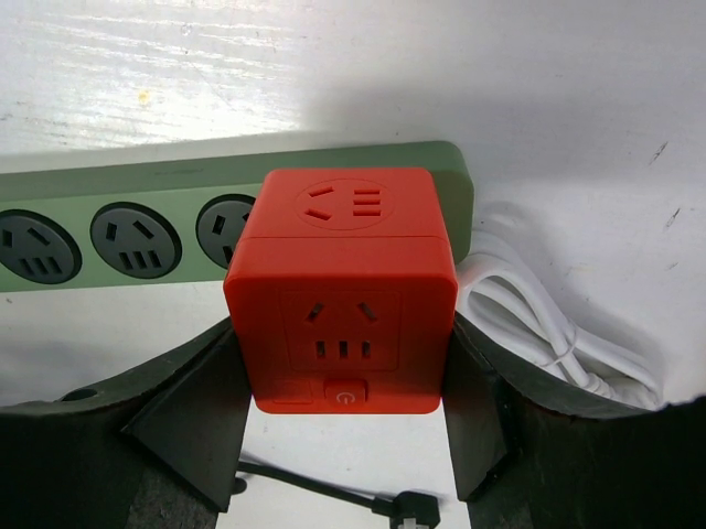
From the image, the width of the red cube is estimated at 2.3 inches.
By my estimate, the strip is 6.7 inches from the camera.
The real-world distance between the strip at (132,226) and the red cube at (342,292) is approximately 4.2 inches.
The red cube has a depth from the camera of 4.3 inches.
